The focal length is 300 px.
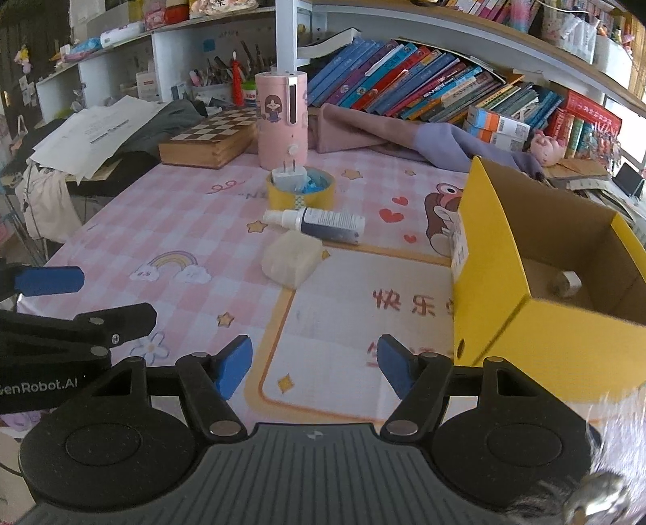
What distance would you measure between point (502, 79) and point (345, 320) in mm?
650

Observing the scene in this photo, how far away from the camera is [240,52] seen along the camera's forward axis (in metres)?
0.750

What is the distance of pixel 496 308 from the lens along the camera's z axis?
17.6 cm

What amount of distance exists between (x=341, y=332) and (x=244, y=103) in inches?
25.42

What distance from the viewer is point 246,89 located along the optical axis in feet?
2.143

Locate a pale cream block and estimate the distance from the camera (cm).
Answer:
(292, 263), 28.7 cm

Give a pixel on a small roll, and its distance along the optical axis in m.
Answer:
[567,283], 0.275 m

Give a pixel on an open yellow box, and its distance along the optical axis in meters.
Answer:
(537, 335), 0.152 meters

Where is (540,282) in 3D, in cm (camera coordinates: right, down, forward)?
(29.7, 1.7, 31.1)

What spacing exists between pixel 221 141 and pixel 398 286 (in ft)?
1.273

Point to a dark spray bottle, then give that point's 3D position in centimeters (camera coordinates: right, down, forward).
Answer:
(319,221), at (0.7, -5.4, 33.7)

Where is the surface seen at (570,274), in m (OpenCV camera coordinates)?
(0.327, 0.007, 0.280)

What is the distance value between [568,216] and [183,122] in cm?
72.8

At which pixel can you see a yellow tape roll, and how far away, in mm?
(301, 190), 367 mm

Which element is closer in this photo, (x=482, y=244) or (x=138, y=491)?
(x=138, y=491)

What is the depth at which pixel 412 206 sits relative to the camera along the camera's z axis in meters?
0.421

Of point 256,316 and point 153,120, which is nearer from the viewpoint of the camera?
point 256,316

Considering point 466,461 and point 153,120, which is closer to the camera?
point 466,461

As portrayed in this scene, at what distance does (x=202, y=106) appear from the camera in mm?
677

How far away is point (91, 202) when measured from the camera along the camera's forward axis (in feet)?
1.747

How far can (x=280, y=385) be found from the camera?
22.7 centimetres

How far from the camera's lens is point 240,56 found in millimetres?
744
